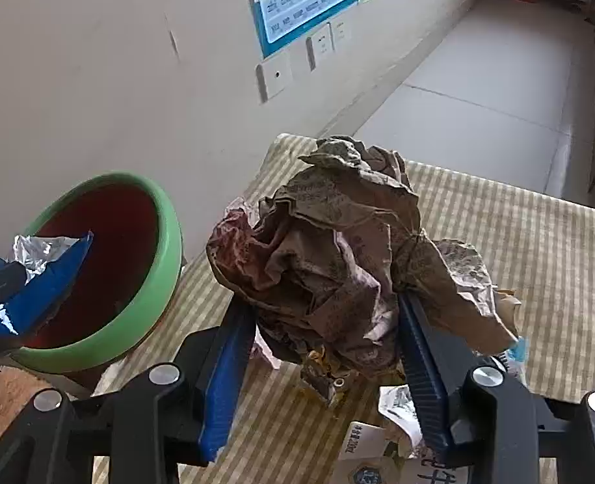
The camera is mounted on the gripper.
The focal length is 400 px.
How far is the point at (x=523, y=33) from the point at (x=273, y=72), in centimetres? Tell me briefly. The 3D distance between the point at (x=523, y=33) and the point at (x=273, y=72) comes to 146.4 centimetres.
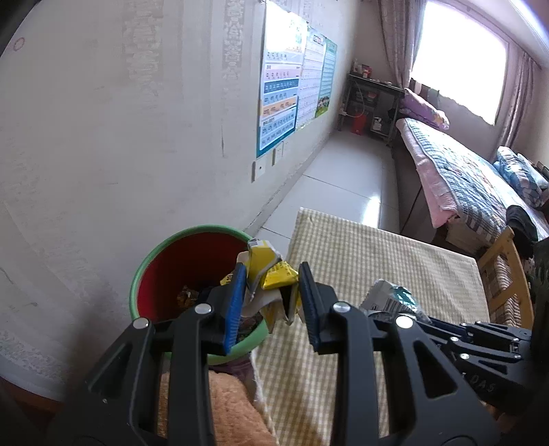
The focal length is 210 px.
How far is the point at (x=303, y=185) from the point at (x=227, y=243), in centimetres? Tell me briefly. The 3D distance between the point at (x=303, y=185) and the point at (x=227, y=243) comes to 104.1 centimetres.
